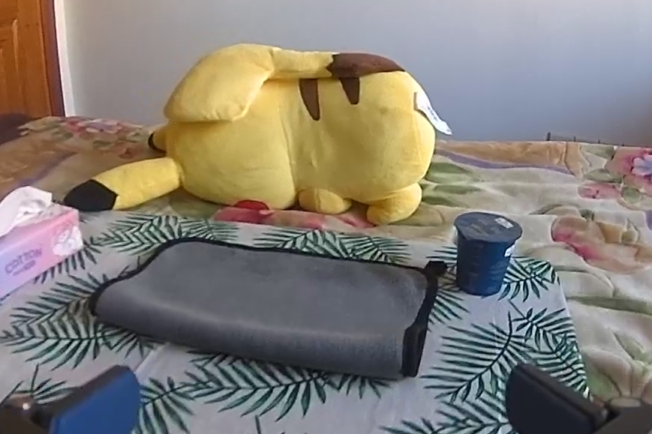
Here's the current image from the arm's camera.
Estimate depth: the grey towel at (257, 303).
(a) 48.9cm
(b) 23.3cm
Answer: (a) 48.9cm
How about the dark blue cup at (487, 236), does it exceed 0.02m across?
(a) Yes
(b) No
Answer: (a) Yes
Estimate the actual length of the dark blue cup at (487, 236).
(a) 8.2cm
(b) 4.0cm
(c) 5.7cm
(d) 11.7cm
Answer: (a) 8.2cm
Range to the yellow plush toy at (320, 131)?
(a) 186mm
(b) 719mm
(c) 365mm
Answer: (b) 719mm
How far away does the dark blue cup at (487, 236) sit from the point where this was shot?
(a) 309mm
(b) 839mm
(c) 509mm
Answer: (c) 509mm
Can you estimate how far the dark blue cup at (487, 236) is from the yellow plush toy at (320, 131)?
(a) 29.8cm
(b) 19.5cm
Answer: (a) 29.8cm
